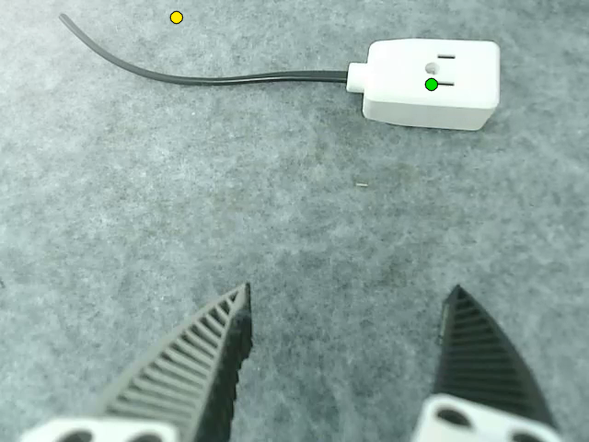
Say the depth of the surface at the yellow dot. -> The surface at the yellow dot appears at a camera distance of 0.188 meters.
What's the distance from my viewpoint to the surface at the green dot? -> The distance from the camera to the surface at the green dot is 0.156 meters.
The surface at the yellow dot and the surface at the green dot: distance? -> The distance separating the surface at the yellow dot and the surface at the green dot is roughly 0.116 meters.
